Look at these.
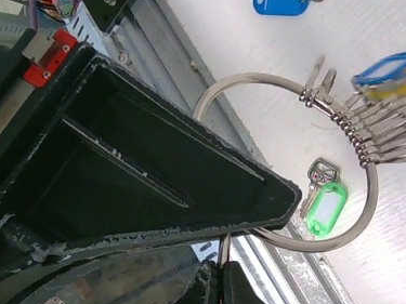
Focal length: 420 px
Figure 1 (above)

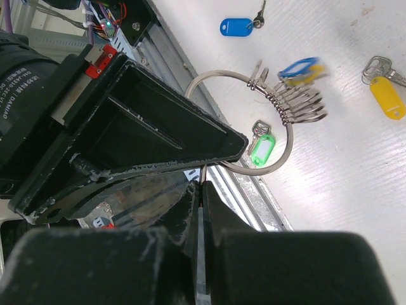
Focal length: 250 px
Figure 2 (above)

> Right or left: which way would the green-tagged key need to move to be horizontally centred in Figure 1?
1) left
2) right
1
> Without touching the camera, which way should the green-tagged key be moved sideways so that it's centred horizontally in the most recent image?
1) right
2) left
2
